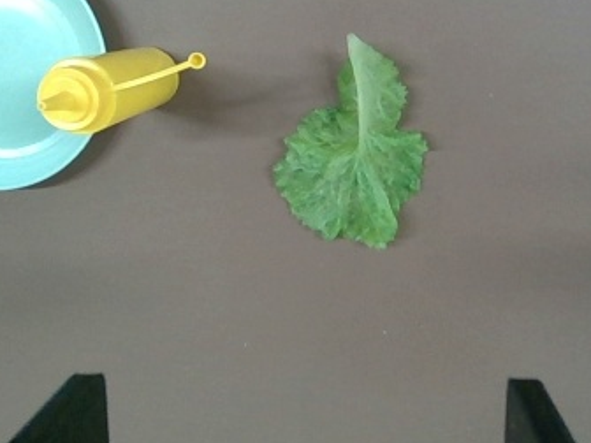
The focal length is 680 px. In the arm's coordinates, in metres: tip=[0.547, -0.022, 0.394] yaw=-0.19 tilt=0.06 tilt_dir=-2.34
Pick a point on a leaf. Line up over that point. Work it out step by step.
Leaf: pixel (347, 171)
Spot straight below the gripper: (354, 143)
Gap right in the image ≈ -0.006 m
Gap up in the image ≈ -0.023 m
Image right, in the arm's axes = (cos(yaw), sin(yaw)) = (cos(-0.19), sin(-0.19)) = (0.982, -0.189)
Image up, in the arm's axes = (-sin(yaw), cos(yaw)) = (0.189, 0.982)
Move = gap right × image right + gap up × image up = -0.006 × (0.982, -0.189) + (-0.023) × (0.189, 0.982) = (-0.010, -0.021) m
New position = tip + move = (0.547, -0.022) + (-0.010, -0.021) = (0.537, -0.043) m
Distance to move = √((-0.010)² + (-0.021)²) = 0.023 m
Lined up already (within 0.02 m)? 0.023 ≥ 0.02, so no
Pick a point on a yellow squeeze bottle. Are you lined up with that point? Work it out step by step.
Yellow squeeze bottle: pixel (90, 92)
Spot straight below the gripper: (354, 143)
Gap right in the image ≈ -0.151 m
Gap up in the image ≈ 0.053 m
Image right, in the arm's axes = (cos(yaw), sin(yaw)) = (cos(-0.19), sin(-0.19)) = (0.982, -0.189)
Image up, in the arm's axes = (-sin(yaw), cos(yaw)) = (0.189, 0.982)
Move = gap right × image right + gap up × image up = -0.151 × (0.982, -0.189) + 0.053 × (0.189, 0.982) = (-0.138, 0.081) m
New position = tip + move = (0.547, -0.022) + (-0.138, 0.081) = (0.409, 0.059) m
Distance to move = √((-0.138)² + 0.081²) = 0.160 m
Lined up (within 0.02 m)? 0.160 ≥ 0.02, so no
